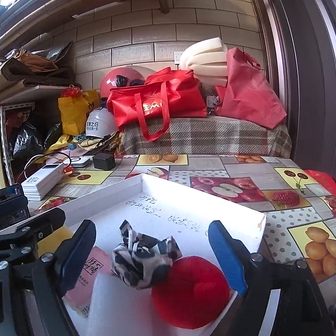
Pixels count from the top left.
| the black-and-white cloth at (142,262) depth value | 123 mm. |
| Euclidean distance the pink pack at (89,277) to the red round cushion at (190,291) | 94 mm. |
| the spot at (197,261) distance from lens | 137 mm. |
| the spot at (295,199) depth value | 302 mm. |
